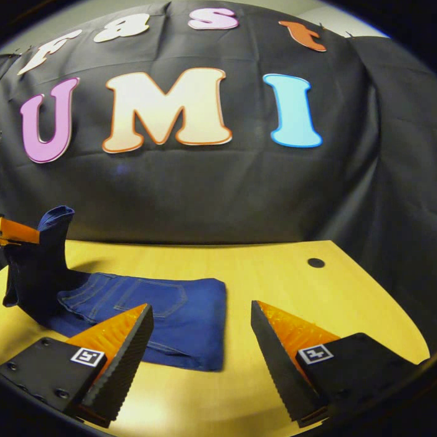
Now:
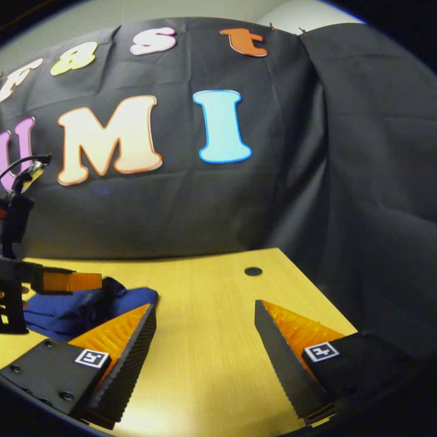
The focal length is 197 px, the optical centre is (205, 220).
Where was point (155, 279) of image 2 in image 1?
[214, 266]
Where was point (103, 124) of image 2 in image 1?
[164, 91]
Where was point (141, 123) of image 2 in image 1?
[209, 95]
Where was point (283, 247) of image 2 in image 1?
[334, 240]
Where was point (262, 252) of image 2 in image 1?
[318, 244]
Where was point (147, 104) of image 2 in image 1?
[215, 76]
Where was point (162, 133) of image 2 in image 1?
[228, 109]
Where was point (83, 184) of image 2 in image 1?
[135, 153]
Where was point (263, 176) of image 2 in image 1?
[328, 166]
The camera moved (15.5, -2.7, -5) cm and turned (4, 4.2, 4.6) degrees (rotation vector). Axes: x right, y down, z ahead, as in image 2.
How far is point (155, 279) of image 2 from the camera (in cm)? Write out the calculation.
In image 1: (214, 266)
Lens distortion: too large to triangulate
Depth ≈ 57.1 cm
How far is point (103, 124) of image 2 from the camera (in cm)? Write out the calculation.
In image 1: (164, 91)
Lens distortion: too large to triangulate
Depth ≈ 52.9 cm
